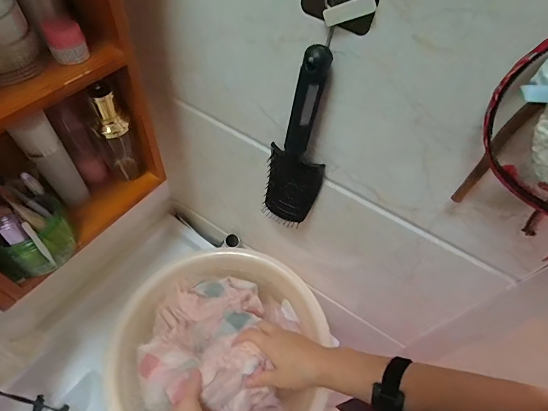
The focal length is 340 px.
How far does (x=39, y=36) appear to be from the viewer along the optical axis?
310mm

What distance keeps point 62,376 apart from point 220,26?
0.657 metres

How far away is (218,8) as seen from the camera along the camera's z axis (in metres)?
0.349

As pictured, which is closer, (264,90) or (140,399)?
(264,90)

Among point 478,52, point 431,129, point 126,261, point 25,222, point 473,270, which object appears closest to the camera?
point 478,52

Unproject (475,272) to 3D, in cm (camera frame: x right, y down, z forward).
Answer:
(23.5, 7.8, 40.4)

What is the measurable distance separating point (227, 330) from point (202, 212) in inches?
10.28

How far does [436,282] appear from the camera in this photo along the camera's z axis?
457 mm

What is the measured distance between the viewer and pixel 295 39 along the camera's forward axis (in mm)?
325

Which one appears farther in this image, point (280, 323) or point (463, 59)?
point (280, 323)

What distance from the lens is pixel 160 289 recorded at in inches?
24.44

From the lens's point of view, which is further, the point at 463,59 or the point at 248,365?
the point at 248,365

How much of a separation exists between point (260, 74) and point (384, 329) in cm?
50.4

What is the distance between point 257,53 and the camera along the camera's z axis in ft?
1.179

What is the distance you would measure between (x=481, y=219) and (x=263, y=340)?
1.095ft

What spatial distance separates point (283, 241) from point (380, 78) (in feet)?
1.259

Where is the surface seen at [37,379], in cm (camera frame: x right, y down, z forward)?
(-40.8, 30.1, 58.5)

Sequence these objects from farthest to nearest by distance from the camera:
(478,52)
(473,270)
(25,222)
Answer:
(473,270) → (25,222) → (478,52)

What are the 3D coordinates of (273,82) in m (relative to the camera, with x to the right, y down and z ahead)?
(-0.001, -0.135, 0.374)

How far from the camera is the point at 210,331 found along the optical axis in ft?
1.927

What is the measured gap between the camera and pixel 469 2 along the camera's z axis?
23.7 cm

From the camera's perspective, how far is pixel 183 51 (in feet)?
1.399

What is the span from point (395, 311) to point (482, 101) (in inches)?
15.36
